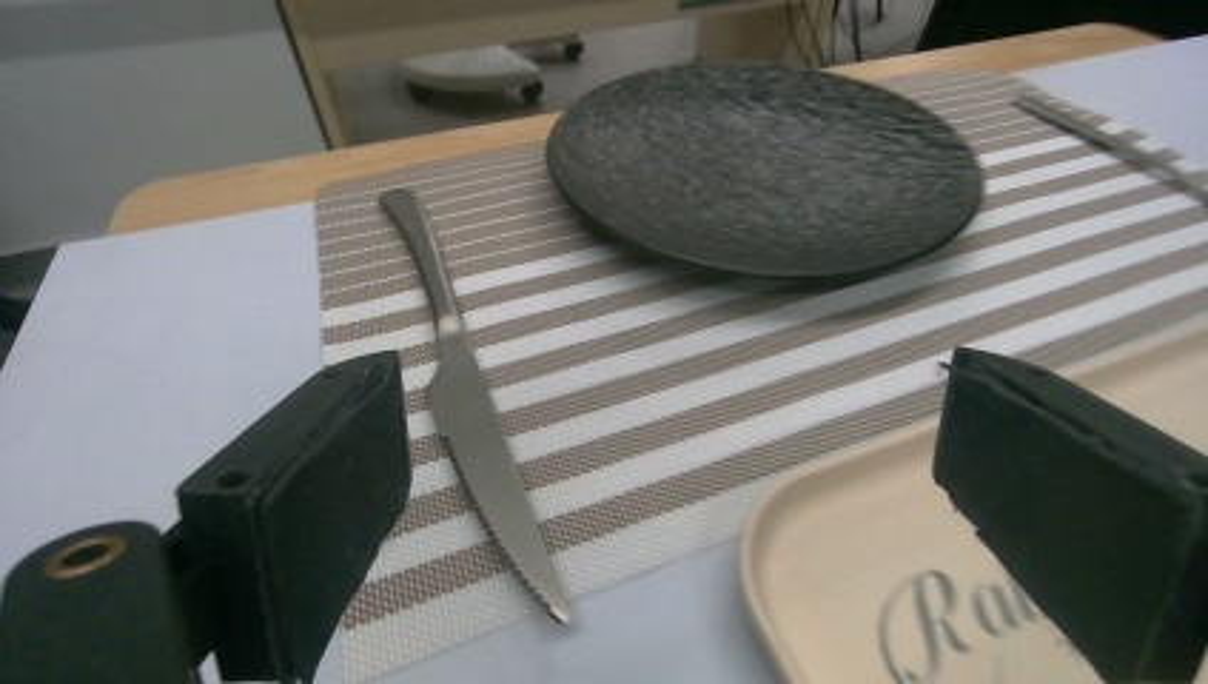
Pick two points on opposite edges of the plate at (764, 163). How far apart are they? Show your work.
True size: about 20.0 cm
Edge pixels: (548, 140), (980, 198)
Apparent size = sqrt((980 - 548)^2 + (198 - 140)^2) = 436 px
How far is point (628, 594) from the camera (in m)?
0.170
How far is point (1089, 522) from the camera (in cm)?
7.0
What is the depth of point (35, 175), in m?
1.122
